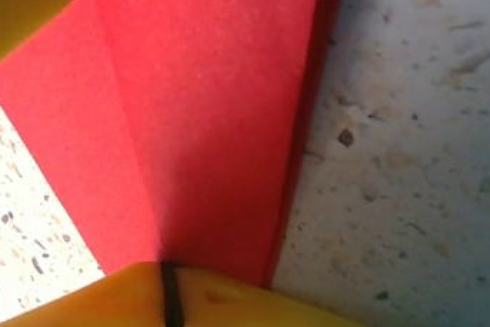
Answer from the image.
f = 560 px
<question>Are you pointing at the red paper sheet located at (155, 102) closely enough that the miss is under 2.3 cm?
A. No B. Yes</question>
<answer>A. No</answer>
